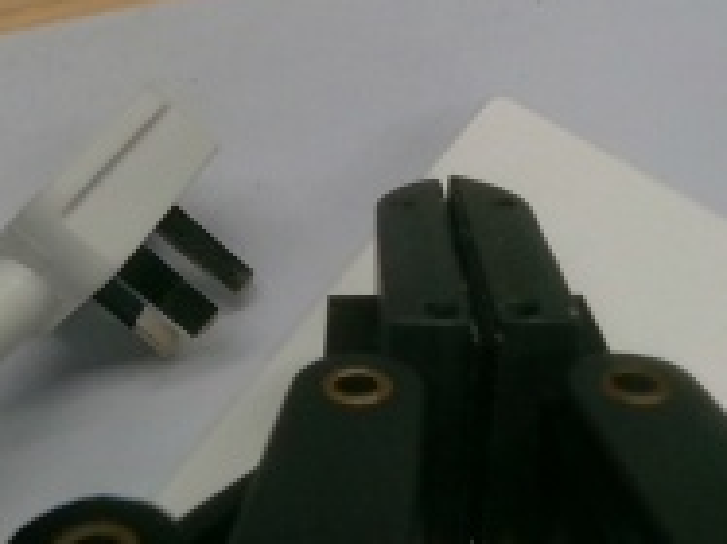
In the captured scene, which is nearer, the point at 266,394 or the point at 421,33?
the point at 266,394

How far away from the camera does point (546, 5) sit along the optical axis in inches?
8.18

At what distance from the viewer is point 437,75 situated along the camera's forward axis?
7.53 inches

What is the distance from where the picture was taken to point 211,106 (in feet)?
0.59

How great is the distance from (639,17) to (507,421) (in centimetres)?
16.1

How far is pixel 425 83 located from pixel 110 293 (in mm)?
89

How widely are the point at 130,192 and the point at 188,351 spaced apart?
0.116 feet

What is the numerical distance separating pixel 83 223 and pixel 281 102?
0.07 meters

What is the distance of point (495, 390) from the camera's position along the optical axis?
8.0 centimetres

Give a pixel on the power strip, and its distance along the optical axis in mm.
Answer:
(721, 320), 136 mm

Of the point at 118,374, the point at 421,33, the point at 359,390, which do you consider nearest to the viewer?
the point at 359,390

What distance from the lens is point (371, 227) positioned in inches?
6.62

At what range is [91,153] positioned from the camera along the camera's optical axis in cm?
12.5

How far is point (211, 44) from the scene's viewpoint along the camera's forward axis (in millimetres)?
190

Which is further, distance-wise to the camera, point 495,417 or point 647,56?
point 647,56

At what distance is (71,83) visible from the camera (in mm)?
180

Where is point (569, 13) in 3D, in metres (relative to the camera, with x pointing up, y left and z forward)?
(0.065, -0.052, 0.208)

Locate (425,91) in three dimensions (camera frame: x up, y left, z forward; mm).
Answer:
(41, -14, 189)
